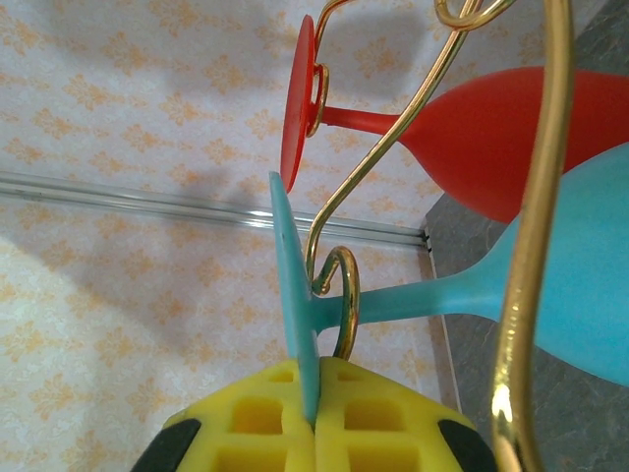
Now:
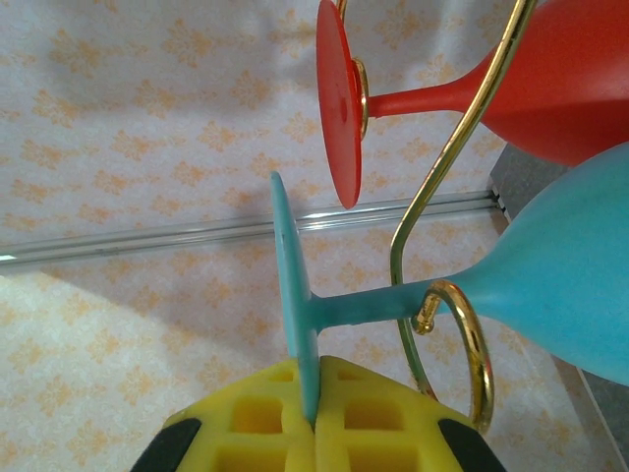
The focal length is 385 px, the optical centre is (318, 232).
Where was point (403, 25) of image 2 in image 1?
[380, 59]
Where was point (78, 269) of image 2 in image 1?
out of view
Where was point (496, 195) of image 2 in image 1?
[427, 235]
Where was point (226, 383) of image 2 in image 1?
[125, 357]
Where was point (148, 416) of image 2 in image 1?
[29, 376]
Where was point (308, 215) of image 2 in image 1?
[251, 211]
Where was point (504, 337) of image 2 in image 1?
[403, 365]
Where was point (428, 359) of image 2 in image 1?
hidden
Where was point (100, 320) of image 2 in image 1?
[1, 264]
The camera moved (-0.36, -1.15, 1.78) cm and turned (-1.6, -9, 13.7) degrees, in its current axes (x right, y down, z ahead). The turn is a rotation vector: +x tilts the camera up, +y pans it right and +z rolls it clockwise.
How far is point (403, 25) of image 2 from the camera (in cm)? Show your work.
Match in image 1: (380, 59)
Lens distortion: small
Corrected for the turn = (380, 59) rotated by (1.6, 9, -13.7) degrees = (398, 23)
Disparity in x = 398 − 403 = -5 px, too small to triangulate
Estimated depth ≈ 44.7 cm
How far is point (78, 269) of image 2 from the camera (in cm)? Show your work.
Match in image 1: out of view, so can't triangulate
Estimated depth ≈ 70.7 cm
